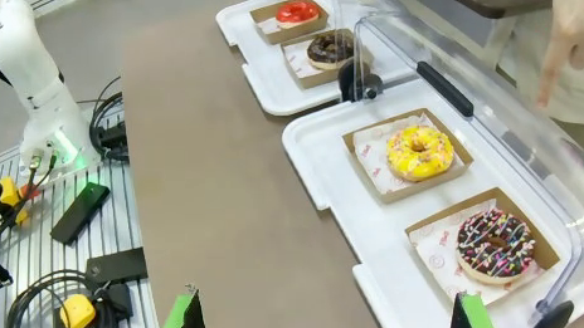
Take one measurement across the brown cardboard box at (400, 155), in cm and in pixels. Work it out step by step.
Physical span ~ 14.6 cm
Endpoints: (360, 171), (453, 135)
Span in the image = sqrt((453 - 360)**2 + (171 - 135)**2) = 100 px
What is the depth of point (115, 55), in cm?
278.0
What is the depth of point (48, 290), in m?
0.747
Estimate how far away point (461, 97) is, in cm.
42.8
